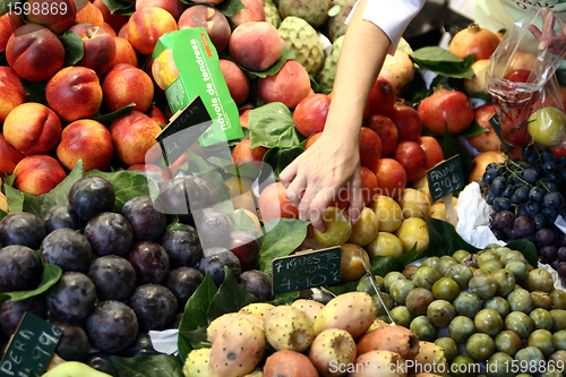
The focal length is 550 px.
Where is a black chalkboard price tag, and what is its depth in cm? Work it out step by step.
Position in the image: (183, 129)
Opposite edges: (163, 154), (204, 104)
Size in pixels = sqrt((204 - 163)^2 + (154 - 104)^2) = 65 px
Actual size: about 8.6 cm
Distance from the camera = focal length * actual size / size in pixels = 550 * 8.6 / 65 = 72.8 cm
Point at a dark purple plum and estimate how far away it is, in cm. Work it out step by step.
Position in the image: (67, 250)
Opposite edges: (43, 240), (92, 260)
Size in pixels = sqrt((92 - 43)^2 + (260 - 240)^2) = 53 px
Actual size: about 5.5 cm
Distance from the camera = focal length * actual size / size in pixels = 550 * 5.5 / 53 = 57.1 cm
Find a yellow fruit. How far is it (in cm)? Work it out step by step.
Position in the image: (385, 246)
Opposite edges: (366, 247), (402, 245)
Size in pixels = sqrt((402 - 366)^2 + (247 - 245)^2) = 36 px
Actual size: about 5.3 cm
Distance from the camera = focal length * actual size / size in pixels = 550 * 5.3 / 36 = 81.0 cm
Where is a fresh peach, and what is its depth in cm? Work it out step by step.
Position in the image: (34, 52)
Opposite edges: (11, 35), (58, 69)
Size in pixels = sqrt((58 - 11)^2 + (69 - 35)^2) = 58 px
Actual size: about 8.2 cm
Distance from the camera = focal length * actual size / size in pixels = 550 * 8.2 / 58 = 77.8 cm
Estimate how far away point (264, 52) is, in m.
0.945
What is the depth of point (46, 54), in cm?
79.6
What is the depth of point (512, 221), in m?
0.815
